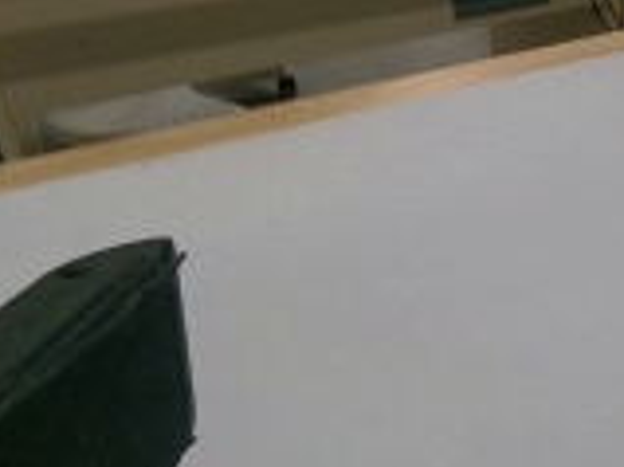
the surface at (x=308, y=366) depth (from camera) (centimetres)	27.9
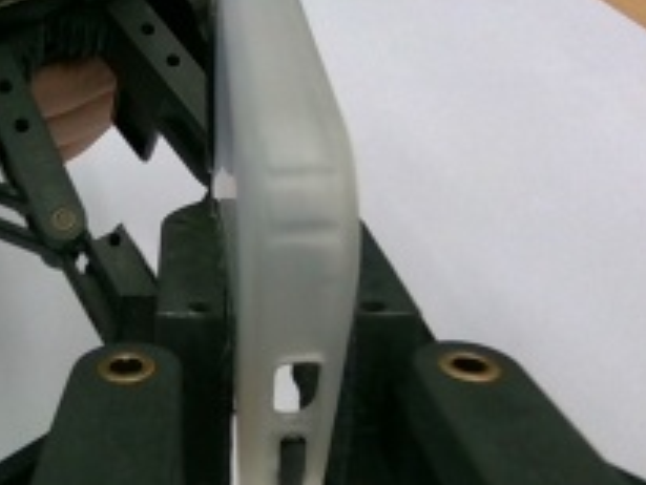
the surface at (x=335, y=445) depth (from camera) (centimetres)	8.2
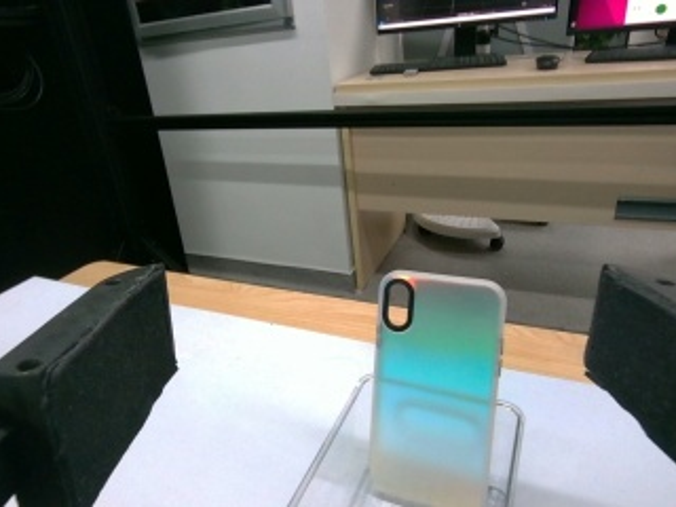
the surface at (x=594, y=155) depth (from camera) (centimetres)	123.0
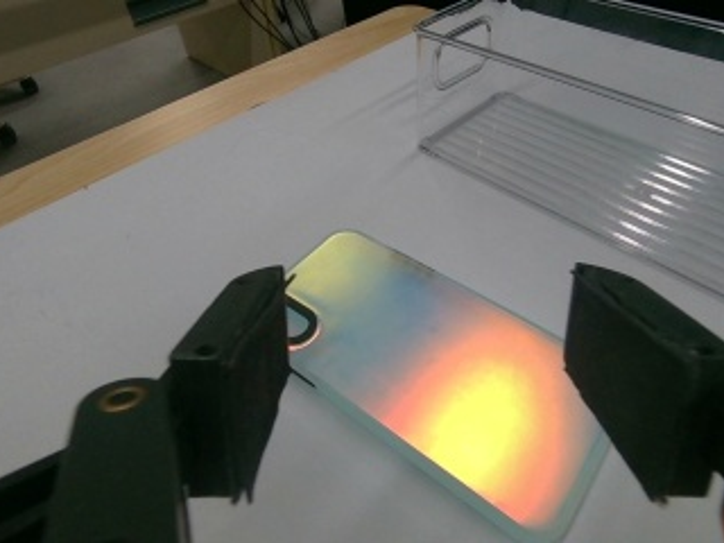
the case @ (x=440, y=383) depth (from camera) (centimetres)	19.4
